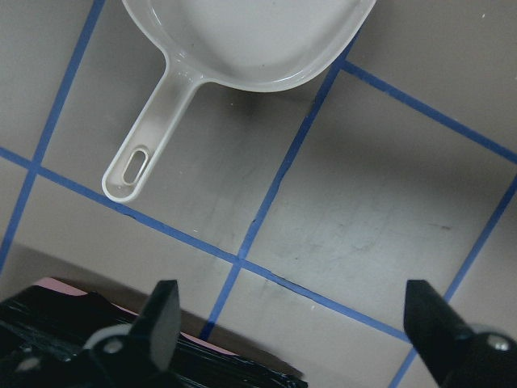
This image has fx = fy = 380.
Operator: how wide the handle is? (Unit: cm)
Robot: 3.1
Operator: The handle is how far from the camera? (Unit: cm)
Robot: 35.1
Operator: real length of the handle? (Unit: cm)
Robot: 13.6
